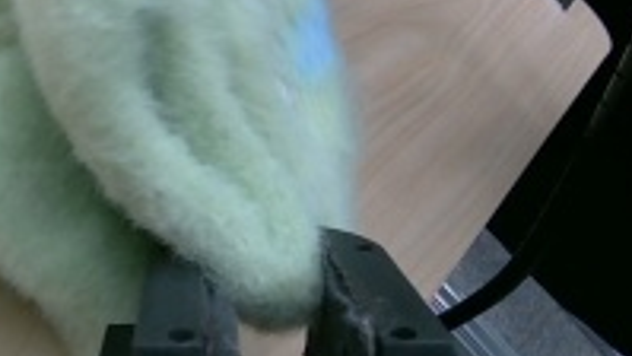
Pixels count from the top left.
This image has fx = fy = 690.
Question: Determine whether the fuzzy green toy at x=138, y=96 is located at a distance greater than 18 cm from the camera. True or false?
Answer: False

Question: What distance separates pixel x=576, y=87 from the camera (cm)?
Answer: Roughly 34.5 cm

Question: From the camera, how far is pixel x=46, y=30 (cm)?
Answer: Roughly 8.4 cm

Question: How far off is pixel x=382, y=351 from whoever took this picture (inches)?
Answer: Roughly 2.8 in

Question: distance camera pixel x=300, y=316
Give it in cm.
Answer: Roughly 9.0 cm

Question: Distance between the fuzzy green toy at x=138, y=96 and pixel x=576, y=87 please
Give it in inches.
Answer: Roughly 11.6 in

